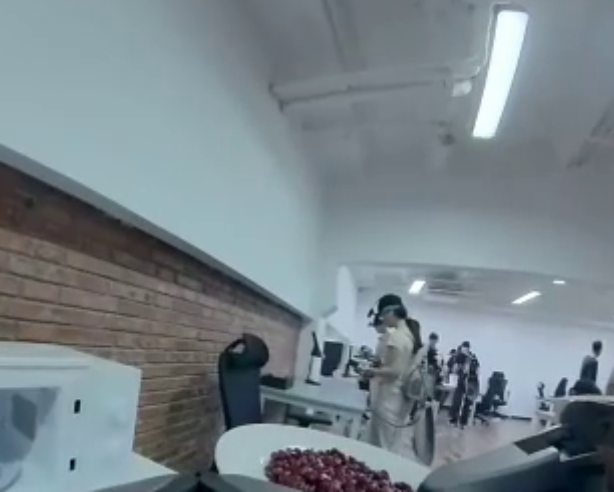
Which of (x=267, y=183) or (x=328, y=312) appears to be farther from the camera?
(x=328, y=312)

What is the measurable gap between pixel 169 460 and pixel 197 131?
4.920ft

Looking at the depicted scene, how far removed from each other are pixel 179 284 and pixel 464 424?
5808mm

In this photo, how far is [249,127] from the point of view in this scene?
1734 mm

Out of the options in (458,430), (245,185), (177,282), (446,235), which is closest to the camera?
(177,282)

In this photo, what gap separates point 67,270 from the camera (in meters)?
0.696

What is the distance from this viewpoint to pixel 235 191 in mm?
1519

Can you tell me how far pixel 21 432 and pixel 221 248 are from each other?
43.57 inches

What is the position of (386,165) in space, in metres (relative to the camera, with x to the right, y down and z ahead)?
(0.890, -0.891, 3.626)

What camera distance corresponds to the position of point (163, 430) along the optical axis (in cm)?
105.6

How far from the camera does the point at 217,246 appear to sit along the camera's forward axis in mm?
1326

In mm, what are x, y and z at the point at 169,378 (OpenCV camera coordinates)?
(-571, 567, 1127)

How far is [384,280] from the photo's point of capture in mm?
5278

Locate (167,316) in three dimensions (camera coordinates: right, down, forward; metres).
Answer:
(-0.569, 0.282, 1.148)

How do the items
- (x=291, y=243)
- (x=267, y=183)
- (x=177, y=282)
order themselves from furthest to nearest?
(x=291, y=243) → (x=267, y=183) → (x=177, y=282)

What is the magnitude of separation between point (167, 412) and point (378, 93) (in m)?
2.334

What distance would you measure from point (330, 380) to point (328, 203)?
194.0cm

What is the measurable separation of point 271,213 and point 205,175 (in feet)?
2.616

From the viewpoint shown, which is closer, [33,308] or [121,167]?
[33,308]

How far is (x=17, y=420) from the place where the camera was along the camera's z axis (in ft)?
1.037

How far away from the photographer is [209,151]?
129.7 cm

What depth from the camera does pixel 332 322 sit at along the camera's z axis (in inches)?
146.52

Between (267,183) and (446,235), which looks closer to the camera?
(267,183)
